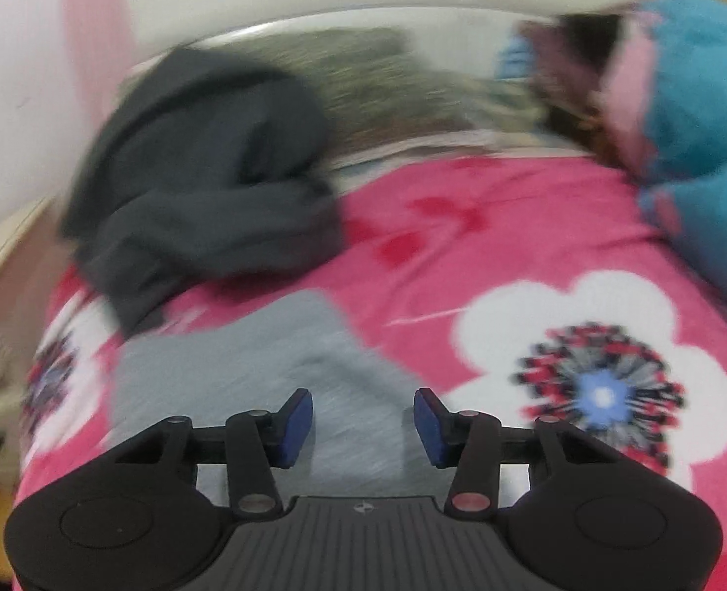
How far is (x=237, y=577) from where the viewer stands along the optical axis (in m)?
0.038

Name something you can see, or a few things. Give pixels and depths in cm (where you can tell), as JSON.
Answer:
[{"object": "dark grey garment", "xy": [205, 177], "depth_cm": 32.8}, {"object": "blue patterned quilt", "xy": [702, 119]}]

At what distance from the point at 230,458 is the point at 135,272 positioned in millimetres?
281

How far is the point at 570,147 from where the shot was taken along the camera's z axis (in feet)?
1.506

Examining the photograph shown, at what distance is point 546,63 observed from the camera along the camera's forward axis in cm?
53.5

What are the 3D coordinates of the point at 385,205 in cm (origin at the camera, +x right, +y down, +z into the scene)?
(2.4, -9.5, 38.4)

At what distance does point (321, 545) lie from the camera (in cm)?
4.7

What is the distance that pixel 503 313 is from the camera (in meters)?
0.261

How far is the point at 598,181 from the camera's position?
379 mm

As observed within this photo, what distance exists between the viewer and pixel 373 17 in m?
0.553

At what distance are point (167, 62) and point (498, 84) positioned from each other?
583 millimetres

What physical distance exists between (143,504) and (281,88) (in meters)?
0.402

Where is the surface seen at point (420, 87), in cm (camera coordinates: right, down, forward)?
(7.4, -27.4, 42.6)

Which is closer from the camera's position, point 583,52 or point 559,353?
point 559,353

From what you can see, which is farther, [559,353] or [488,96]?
[488,96]

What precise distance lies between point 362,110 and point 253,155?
0.493ft

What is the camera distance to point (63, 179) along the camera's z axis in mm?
590

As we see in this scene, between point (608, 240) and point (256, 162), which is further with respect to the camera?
point (256, 162)
